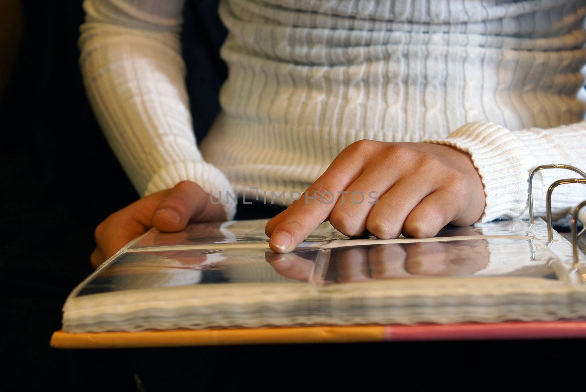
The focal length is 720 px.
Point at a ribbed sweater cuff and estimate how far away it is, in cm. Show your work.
Position in the image: (497, 167)
Edge pixels: (471, 122), (523, 212)
Span in the image = sqrt((523 - 471)^2 + (212 - 122)^2) = 104 px
True span ≈ 6.1 cm
Distance = focal length * true span / span in the image = 720 * 6.1 / 104 = 42.2 cm
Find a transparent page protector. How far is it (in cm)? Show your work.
Position in the image: (329, 266)
Edge pixels: (75, 294), (557, 259)
Span in the image = sqrt((557 - 75)^2 + (294 - 259)^2) = 483 px
True span ≈ 22.3 cm
Distance = focal length * true span / span in the image = 720 * 22.3 / 483 = 33.2 cm
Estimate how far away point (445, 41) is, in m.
0.531
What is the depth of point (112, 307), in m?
0.312
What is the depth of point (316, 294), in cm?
30.5
